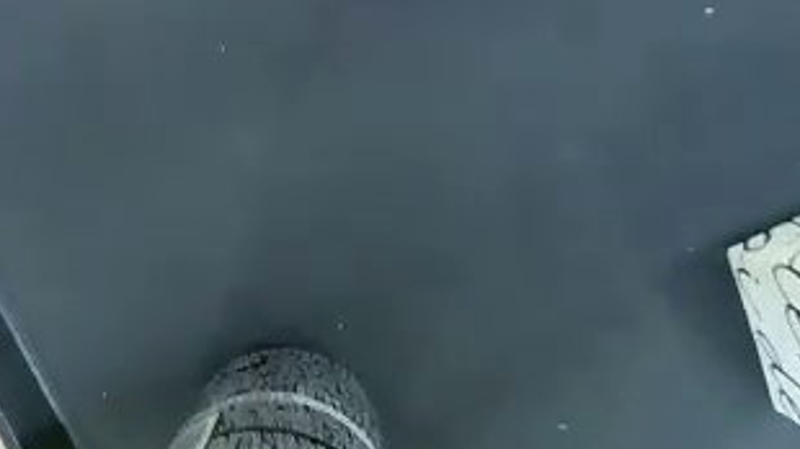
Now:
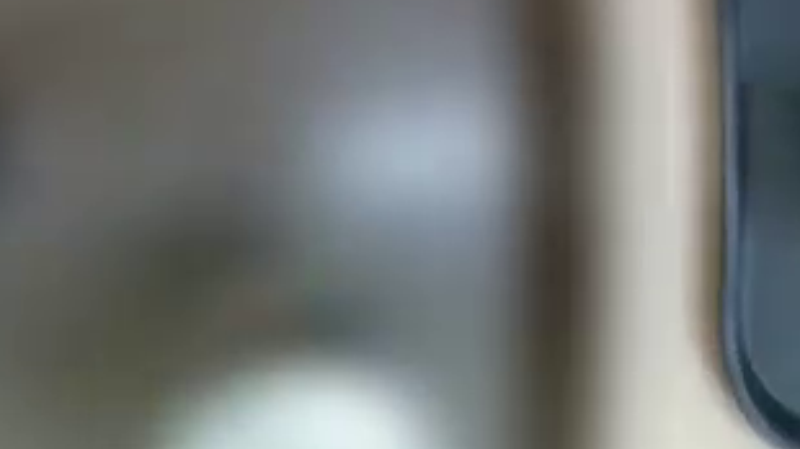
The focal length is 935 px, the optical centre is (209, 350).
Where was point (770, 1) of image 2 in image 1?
[43, 205]
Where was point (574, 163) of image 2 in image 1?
out of view
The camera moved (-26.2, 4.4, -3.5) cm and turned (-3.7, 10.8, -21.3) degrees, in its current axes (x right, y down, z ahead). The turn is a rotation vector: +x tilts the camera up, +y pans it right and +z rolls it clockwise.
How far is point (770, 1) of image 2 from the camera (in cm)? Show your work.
In image 1: (43, 205)
Lens distortion: too large to triangulate
Depth by eye ≈ 26.6 cm
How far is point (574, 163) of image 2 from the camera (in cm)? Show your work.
In image 1: out of view, so can't triangulate
Depth by eye ≈ 28.0 cm
